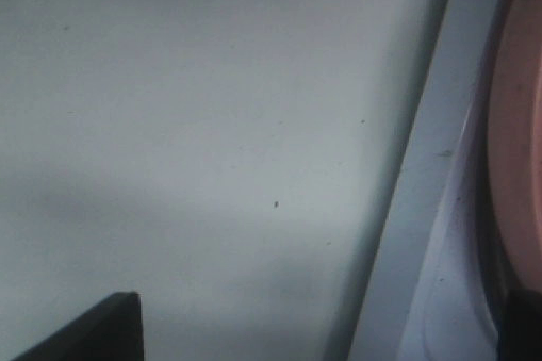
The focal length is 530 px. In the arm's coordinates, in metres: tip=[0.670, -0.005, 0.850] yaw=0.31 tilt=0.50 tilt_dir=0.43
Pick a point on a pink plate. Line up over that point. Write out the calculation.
Pink plate: pixel (534, 201)
Going straight down, the gripper lands at: (192, 201)
Offset right in the image ≈ 0.103 m
Offset up in the image ≈ 0.006 m
Image right, in the arm's axes = (cos(yaw), sin(yaw)) = (cos(0.31), sin(0.31)) = (0.952, 0.305)
Image up, in the arm's axes = (-sin(yaw), cos(yaw)) = (-0.305, 0.952)
Move = offset right × image right + offset up × image up = 0.103 × (0.952, 0.305) + 0.006 × (-0.305, 0.952) = (0.096, 0.037) m
New position = tip + move = (0.670, -0.005) + (0.096, 0.037) = (0.766, 0.032) m
Distance to move = √(0.096² + 0.037²) = 0.103 m
Lined up already (within 0.02 m)? 0.103 ≥ 0.02, so no
